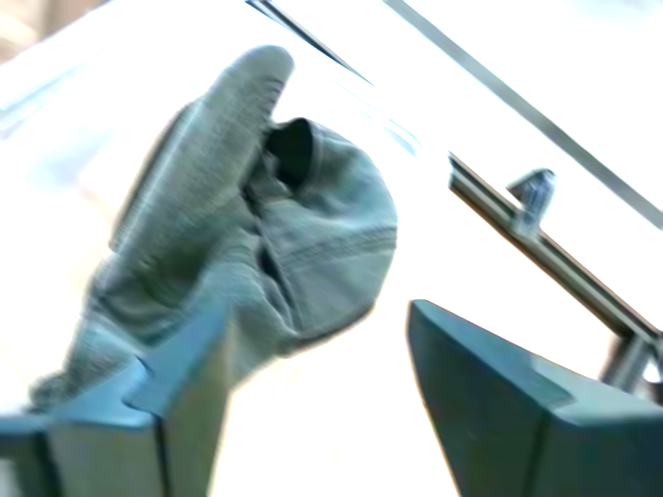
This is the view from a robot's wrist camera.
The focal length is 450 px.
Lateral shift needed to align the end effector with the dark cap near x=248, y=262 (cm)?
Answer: Left: 2.5 centimeters
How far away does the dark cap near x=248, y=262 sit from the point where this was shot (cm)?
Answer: Roughly 16.7 centimeters
